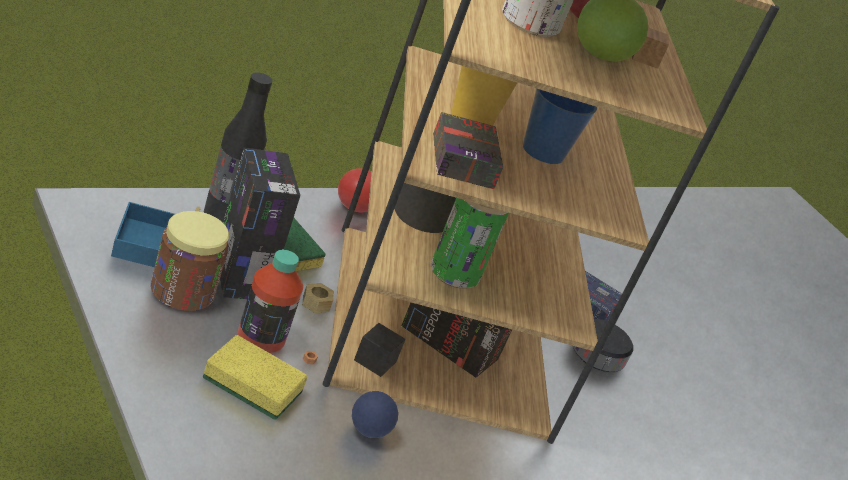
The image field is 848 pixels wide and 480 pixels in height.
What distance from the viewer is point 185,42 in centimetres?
355.7

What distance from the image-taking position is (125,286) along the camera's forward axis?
154.5 centimetres

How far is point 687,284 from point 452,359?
0.569m

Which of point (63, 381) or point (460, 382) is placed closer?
point (460, 382)

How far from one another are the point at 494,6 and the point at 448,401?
507 mm

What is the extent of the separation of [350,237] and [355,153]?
5.155ft

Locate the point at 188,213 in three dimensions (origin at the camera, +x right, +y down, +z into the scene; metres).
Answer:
(-0.302, -0.034, 1.533)

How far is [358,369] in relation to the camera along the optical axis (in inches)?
60.87

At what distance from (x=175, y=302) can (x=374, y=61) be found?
2.434 metres

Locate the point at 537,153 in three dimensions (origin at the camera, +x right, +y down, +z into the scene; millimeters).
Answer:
(140, -107, 1480)

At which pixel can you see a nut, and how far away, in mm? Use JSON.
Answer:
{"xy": [318, 298], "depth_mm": 1620}

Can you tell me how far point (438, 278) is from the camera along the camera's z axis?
1.486 metres

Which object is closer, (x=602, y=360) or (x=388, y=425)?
(x=388, y=425)

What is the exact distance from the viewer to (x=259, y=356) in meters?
1.471

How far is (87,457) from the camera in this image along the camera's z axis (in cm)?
214.4

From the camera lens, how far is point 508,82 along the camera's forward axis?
1440 mm

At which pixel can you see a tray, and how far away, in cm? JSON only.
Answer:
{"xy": [140, 234], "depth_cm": 163.9}

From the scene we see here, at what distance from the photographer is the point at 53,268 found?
253.5 centimetres
